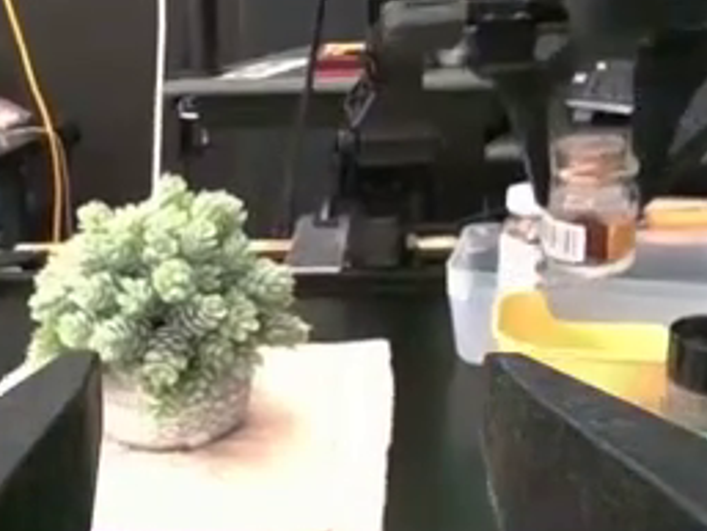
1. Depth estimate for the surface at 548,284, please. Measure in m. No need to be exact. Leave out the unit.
0.61
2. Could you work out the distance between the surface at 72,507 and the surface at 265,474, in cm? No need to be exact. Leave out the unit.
39
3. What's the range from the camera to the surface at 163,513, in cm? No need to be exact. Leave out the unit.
43
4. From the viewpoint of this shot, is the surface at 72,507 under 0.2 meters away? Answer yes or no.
yes
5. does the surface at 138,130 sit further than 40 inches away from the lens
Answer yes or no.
yes
